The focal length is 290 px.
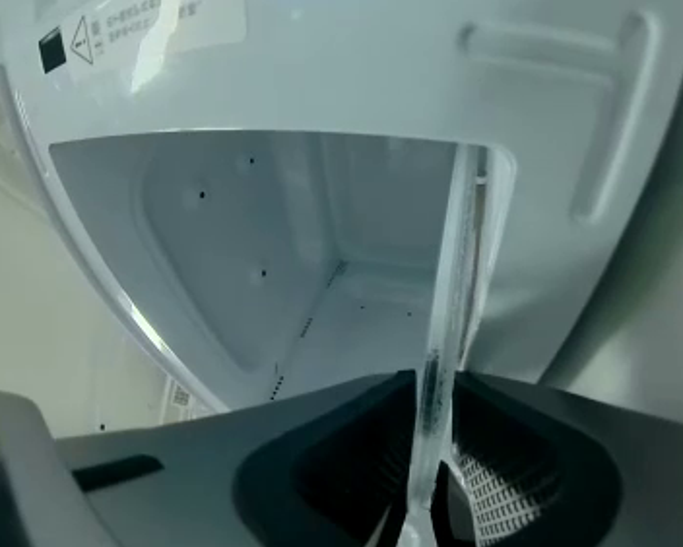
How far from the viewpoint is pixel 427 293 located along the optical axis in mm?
392

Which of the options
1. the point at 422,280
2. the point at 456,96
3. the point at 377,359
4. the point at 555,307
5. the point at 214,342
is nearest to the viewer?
the point at 456,96

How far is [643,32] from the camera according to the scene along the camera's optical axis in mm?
19

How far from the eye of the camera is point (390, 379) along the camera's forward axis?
10.2 centimetres

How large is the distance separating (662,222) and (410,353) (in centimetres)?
31.0

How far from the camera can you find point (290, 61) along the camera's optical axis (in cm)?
4.7

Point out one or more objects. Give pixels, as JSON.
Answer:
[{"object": "glass", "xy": [425, 495]}]

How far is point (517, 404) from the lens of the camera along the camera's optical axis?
0.071 m

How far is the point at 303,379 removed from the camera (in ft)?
1.059

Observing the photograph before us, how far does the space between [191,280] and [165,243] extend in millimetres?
35

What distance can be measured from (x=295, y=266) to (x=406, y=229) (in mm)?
147

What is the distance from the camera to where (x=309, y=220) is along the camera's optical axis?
1.212ft

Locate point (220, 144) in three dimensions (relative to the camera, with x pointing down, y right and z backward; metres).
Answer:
(-0.096, -0.099, -0.220)

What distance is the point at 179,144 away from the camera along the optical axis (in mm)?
178

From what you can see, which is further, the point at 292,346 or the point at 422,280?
the point at 422,280

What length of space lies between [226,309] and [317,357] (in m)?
0.130

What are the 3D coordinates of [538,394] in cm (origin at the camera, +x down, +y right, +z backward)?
(4.0, 5.8, -7.4)

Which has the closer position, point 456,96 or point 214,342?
point 456,96
